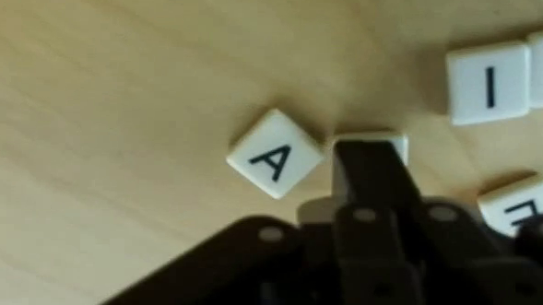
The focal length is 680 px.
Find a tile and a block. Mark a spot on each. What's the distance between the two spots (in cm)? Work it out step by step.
Tile: pixel (486, 69), depth ≈ 15.9 cm
Block: pixel (277, 155), depth ≈ 17.2 cm
Difference across the image ≈ 5.3 cm
Depth difference = 17.2 - 15.9 = 1.3 cm
Straight-line distance = sqrt(difference across the image^2 + depth difference^2) = sqrt(5.3^2 + 1.3^2) = 5.5 cm
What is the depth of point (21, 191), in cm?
18.3
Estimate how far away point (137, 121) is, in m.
0.172
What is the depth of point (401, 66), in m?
0.163
